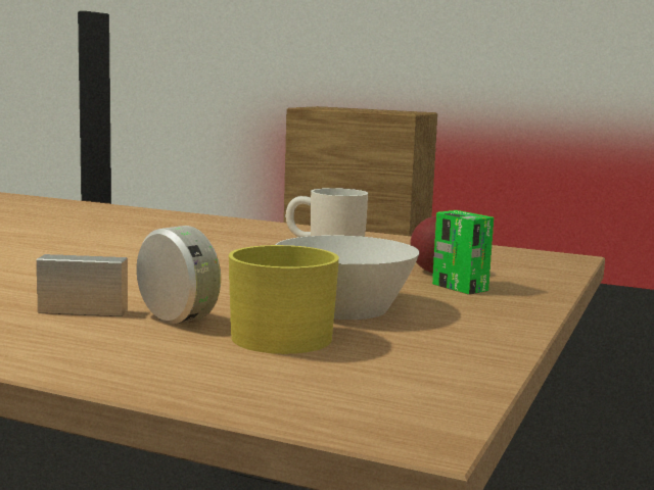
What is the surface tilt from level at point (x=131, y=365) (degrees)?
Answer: 0
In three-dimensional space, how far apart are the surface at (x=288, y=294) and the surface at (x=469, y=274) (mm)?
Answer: 288
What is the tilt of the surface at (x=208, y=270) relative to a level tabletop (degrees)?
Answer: 75
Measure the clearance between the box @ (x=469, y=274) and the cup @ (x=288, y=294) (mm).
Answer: 211
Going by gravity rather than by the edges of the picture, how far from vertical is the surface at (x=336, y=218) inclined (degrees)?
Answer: 1
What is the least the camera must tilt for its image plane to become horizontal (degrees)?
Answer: 79
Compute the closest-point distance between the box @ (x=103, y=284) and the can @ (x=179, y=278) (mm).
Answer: 11
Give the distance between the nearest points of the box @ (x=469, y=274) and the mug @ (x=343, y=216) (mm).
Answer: 153
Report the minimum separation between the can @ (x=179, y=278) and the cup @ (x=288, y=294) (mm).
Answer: 16
